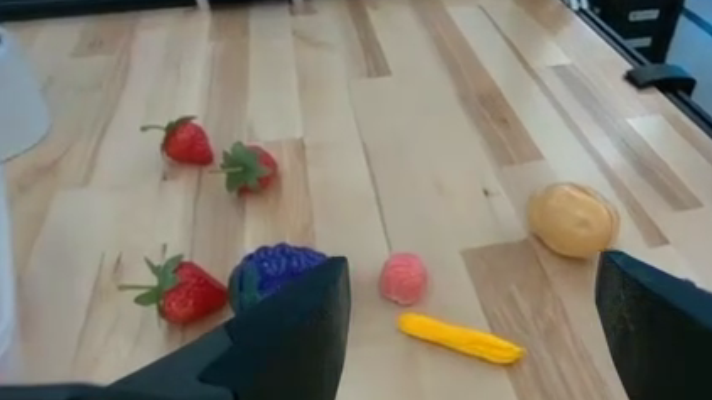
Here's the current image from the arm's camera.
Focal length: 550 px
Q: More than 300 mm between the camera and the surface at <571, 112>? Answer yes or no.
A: Yes.
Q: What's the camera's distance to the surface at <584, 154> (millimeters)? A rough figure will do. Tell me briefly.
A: 404 mm, roughly.
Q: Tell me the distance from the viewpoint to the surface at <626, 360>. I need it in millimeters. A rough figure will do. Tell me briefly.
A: About 89 mm from the camera.
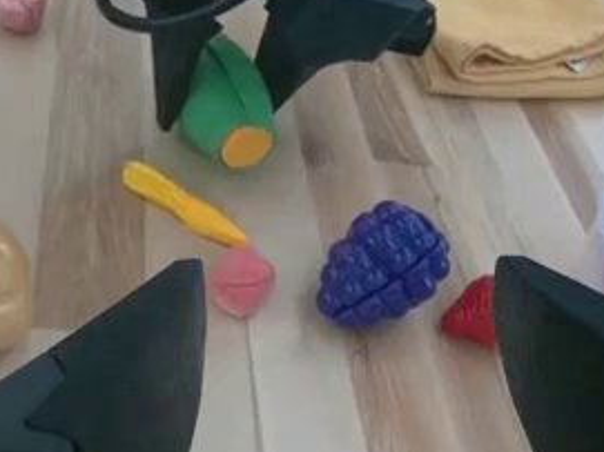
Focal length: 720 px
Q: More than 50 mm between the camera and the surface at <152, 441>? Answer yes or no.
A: Yes.
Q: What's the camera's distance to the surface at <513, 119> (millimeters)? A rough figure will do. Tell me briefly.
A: 493 mm, roughly.
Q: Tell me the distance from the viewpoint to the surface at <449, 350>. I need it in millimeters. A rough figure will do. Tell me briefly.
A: About 350 mm from the camera.
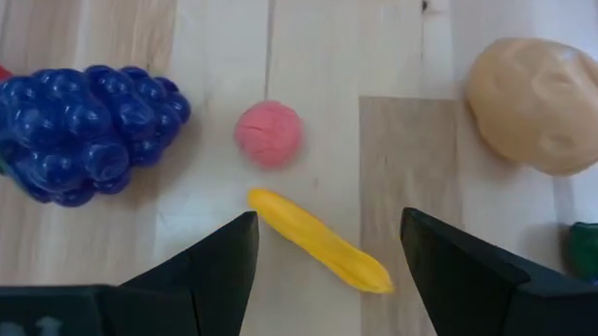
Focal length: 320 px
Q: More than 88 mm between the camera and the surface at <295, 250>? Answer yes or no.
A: Yes.
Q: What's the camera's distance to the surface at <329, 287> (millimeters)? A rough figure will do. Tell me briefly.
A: 132 mm, roughly.
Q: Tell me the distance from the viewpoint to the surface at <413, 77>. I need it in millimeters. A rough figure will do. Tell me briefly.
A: About 149 mm from the camera.
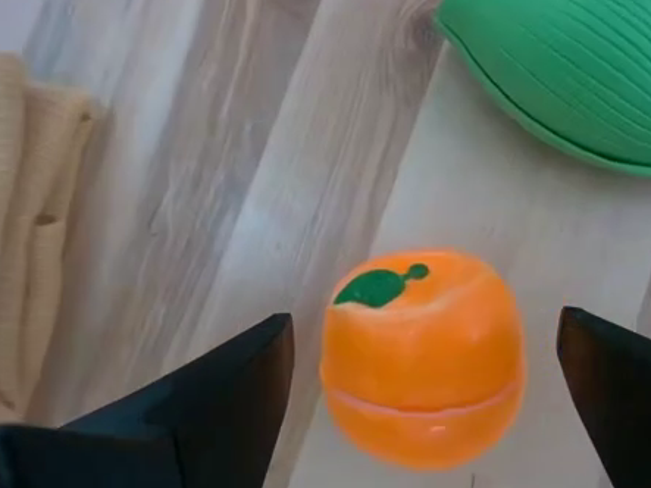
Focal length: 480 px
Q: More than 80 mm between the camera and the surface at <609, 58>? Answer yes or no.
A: Yes.
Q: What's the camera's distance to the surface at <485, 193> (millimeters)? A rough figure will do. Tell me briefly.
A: 149 mm, roughly.
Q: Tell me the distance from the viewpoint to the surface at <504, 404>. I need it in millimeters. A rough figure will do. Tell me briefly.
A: About 104 mm from the camera.
